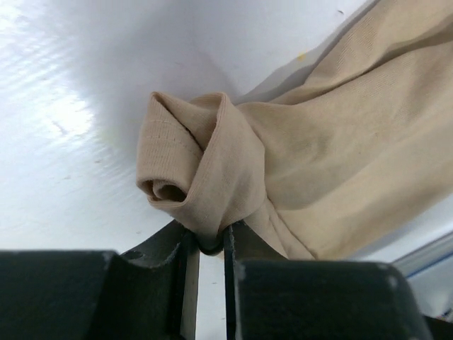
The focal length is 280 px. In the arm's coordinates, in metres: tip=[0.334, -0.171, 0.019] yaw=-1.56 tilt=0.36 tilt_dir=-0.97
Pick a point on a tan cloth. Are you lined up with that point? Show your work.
Tan cloth: at (328, 166)
Where the gripper would land: (209, 192)
Gap right in the picture: about 0.069 m
Gap up in the picture: about 0.010 m
Picture right, in the arm's axes = (cos(yaw), sin(yaw)) = (cos(-1.56), sin(-1.56)) = (0.011, -1.000)
Picture up, in the arm's axes = (-sin(yaw), cos(yaw)) = (1.000, 0.011)
Move = gap right * picture right + gap up * picture up = 0.069 * (0.011, -1.000) + 0.010 * (1.000, 0.011) = (0.011, -0.069) m
Goal = tip + move = (0.334, -0.171) + (0.011, -0.069) = (0.345, -0.240) m
Length of the move = sqrt(0.011^2 + (-0.069)^2) = 0.070 m
Lined up (within 0.02 m)? 0.070 >= 0.02, so no
